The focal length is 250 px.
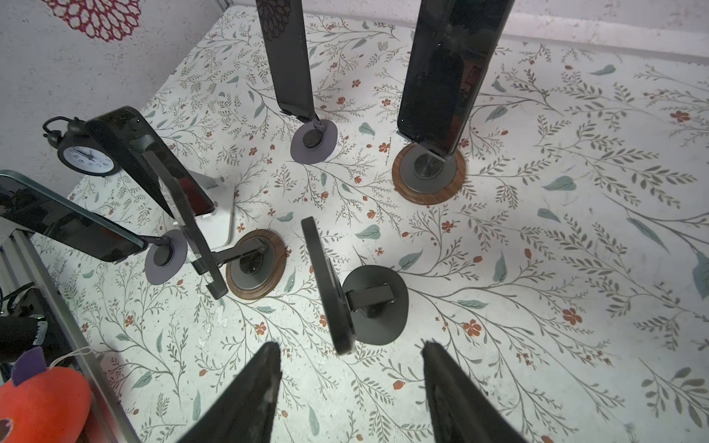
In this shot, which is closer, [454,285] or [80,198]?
[454,285]

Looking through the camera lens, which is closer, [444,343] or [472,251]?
[444,343]

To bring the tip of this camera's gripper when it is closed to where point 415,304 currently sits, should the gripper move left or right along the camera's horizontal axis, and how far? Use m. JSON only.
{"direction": "right", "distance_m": 0.072}

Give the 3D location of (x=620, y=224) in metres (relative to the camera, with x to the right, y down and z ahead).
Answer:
(0.274, 0.010, 0.253)

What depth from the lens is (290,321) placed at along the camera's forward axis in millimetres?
310

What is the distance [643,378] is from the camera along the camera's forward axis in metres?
0.210

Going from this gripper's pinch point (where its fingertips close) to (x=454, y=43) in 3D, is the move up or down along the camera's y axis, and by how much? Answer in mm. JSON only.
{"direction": "up", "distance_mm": 181}

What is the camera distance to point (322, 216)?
352mm

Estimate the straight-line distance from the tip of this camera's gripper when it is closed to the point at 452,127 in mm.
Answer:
213

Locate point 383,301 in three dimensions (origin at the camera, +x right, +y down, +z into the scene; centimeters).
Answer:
(3.3, 8.5, 26.1)

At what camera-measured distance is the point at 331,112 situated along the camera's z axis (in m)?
0.421

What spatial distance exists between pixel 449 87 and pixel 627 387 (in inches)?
11.22

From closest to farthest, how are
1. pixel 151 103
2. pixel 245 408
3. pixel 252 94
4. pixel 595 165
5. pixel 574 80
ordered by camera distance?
1. pixel 245 408
2. pixel 595 165
3. pixel 574 80
4. pixel 252 94
5. pixel 151 103

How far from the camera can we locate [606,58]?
32.1cm

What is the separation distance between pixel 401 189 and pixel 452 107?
0.119m

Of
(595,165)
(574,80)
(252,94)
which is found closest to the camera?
(595,165)

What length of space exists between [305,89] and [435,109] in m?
0.170

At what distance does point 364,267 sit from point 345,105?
0.259 metres

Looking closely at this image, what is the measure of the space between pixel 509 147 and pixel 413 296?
0.214 metres

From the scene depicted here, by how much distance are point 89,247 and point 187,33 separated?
0.632 m

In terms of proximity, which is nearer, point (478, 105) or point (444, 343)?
point (444, 343)

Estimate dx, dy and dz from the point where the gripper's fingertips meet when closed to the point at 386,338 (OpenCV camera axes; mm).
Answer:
(37, 75, 173)

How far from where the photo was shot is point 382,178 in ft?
1.140

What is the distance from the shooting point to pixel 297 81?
1.044 feet

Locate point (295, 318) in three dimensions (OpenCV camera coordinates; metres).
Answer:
(-0.072, 0.121, 0.310)

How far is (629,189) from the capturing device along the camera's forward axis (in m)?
0.262

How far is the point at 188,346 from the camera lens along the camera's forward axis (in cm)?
33.7
